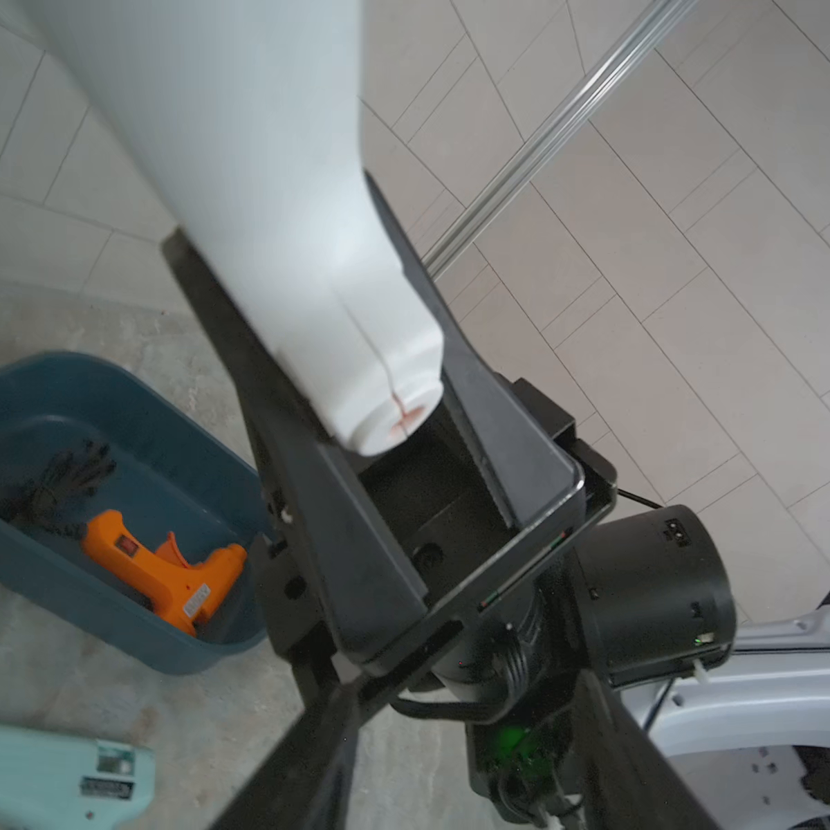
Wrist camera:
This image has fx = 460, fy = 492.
How far to the left or right of where the gripper is pointing is the orange glue gun? Tell me briefly.
Maybe 22.1 cm to the left.

What's the forward offset of the orange glue gun from the fingertips along the tool axis? Tell me briefly.
The orange glue gun is 21.1 cm ahead.

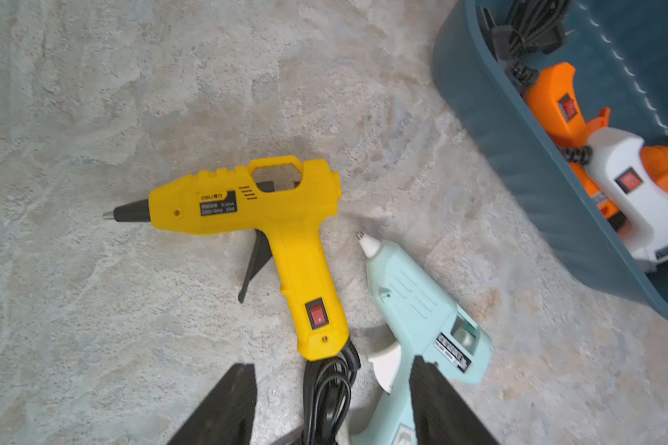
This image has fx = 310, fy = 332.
How far to the left or right of where the gripper is pointing is the pale blue glue gun? Tell me briefly.
Maybe 6.1 cm to the right.

What's the forward offset of the pale blue glue gun from the fingertips along the tool axis? Tell me briefly.
The pale blue glue gun is 7.2 cm ahead.

